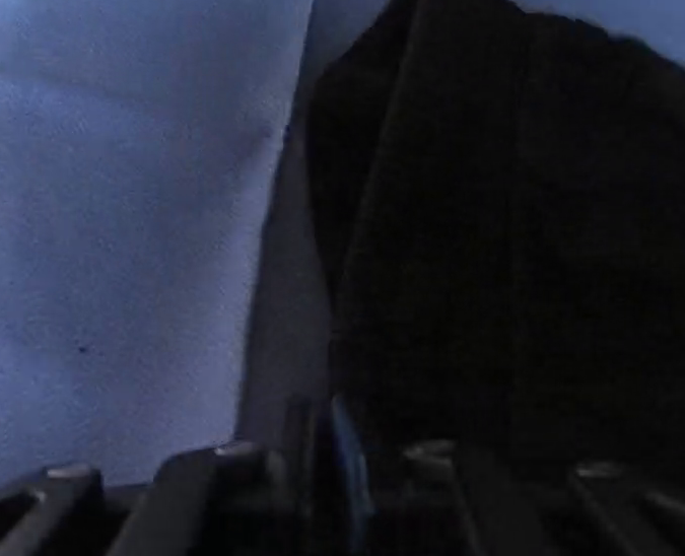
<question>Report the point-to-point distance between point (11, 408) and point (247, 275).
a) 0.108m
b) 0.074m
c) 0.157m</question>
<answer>b) 0.074m</answer>
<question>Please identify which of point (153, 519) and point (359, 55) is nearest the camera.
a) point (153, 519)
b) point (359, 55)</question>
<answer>a) point (153, 519)</answer>
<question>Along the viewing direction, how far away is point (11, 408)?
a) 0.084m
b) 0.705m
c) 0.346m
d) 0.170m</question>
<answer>d) 0.170m</answer>
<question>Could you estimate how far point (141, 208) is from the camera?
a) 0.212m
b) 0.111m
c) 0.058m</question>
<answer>a) 0.212m</answer>
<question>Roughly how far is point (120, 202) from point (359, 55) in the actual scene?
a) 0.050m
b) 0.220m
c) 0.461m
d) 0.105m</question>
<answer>d) 0.105m</answer>
